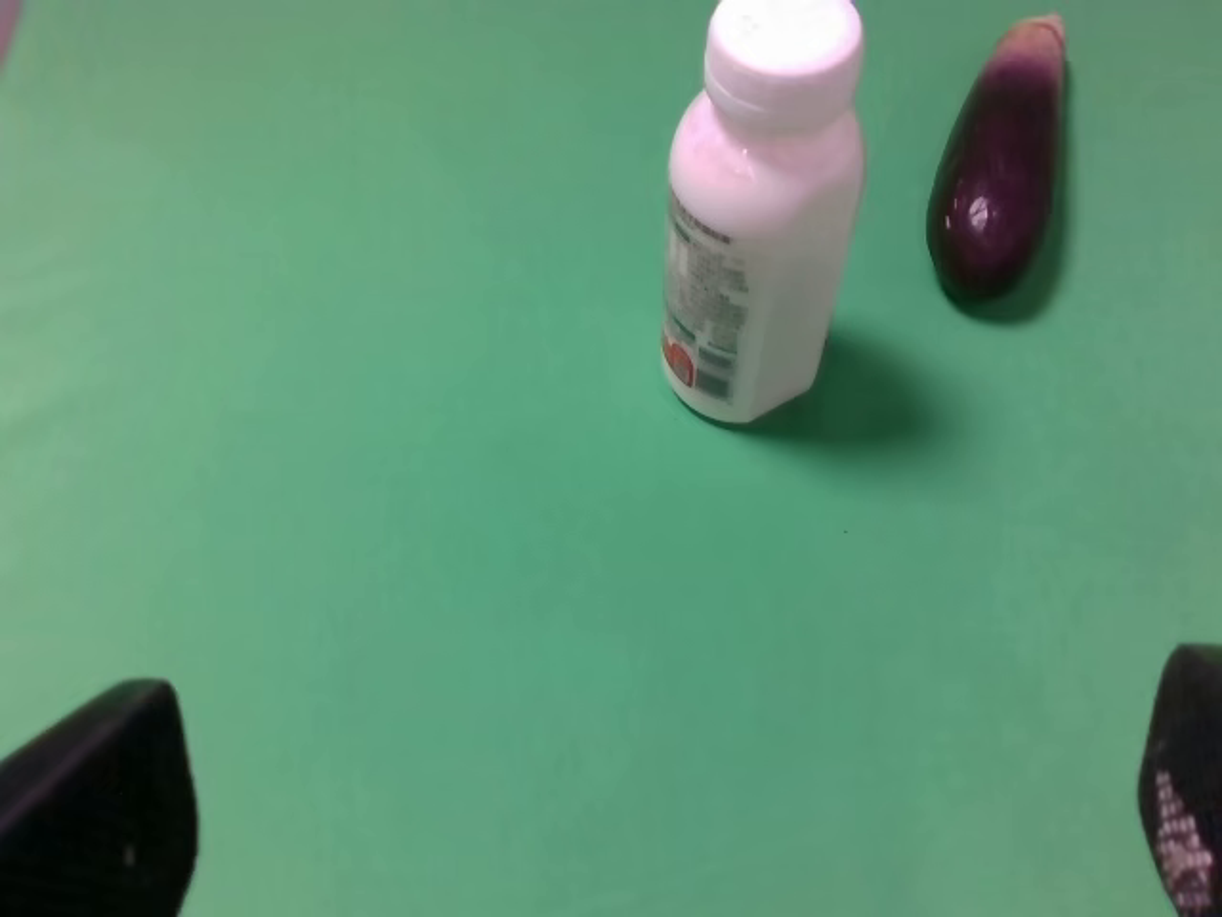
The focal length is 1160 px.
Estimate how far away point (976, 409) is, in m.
0.417
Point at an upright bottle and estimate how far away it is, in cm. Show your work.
Position in the image: (758, 228)
Opposite edges: (670, 206), (854, 214)
Apparent span = √((854 - 670)² + (214 - 206)²) = 184 px
Real span ≈ 5.3 cm
Depth = focal length × real span / apparent span = 1160 × 5.3 / 184 = 33.4 cm
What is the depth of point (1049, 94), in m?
0.452
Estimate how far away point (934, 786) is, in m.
0.349
